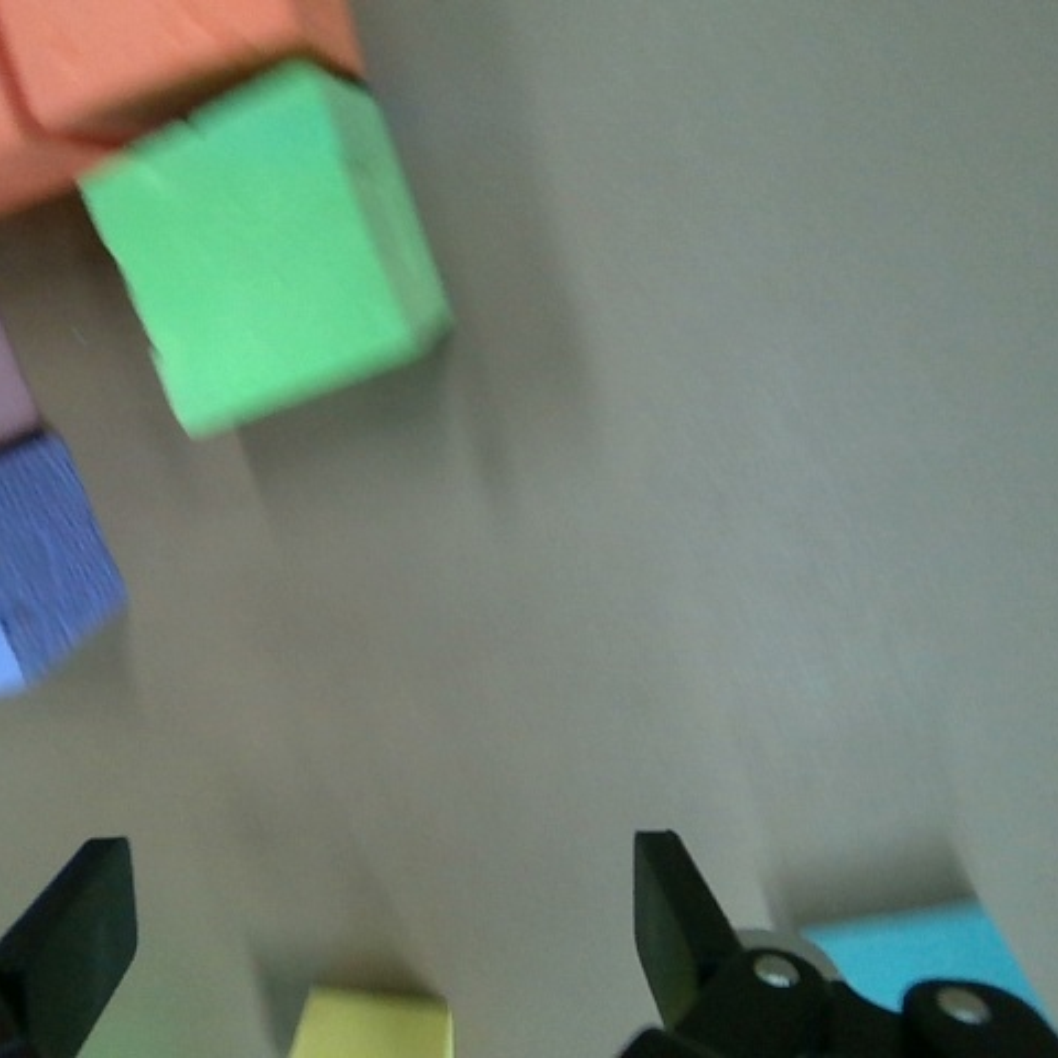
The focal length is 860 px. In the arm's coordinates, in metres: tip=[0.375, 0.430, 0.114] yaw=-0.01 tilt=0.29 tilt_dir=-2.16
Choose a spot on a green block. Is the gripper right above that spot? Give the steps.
Green block: pixel (270, 243)
Where the gripper would land: (462, 592)
Gap right in the image ≈ -0.032 m
Gap up in the image ≈ 0.108 m
Image right, in the arm's axes = (cos(yaw), sin(yaw)) = (cos(-0.01), sin(-0.01)) = (1.000, -0.010)
Image up, in the arm's axes = (-sin(yaw), cos(yaw)) = (0.010, 1.000)
Move = gap right × image right + gap up × image up = -0.032 × (1.000, -0.010) + 0.108 × (0.010, 1.000) = (-0.031, 0.108) m
Target = tip + move = (0.375, 0.430) + (-0.031, 0.108) = (0.344, 0.538) m
Length of the move = √((-0.031)² + 0.108²) = 0.112 m
Lined up (within 0.02 m)? 0.112 ≥ 0.02, so no
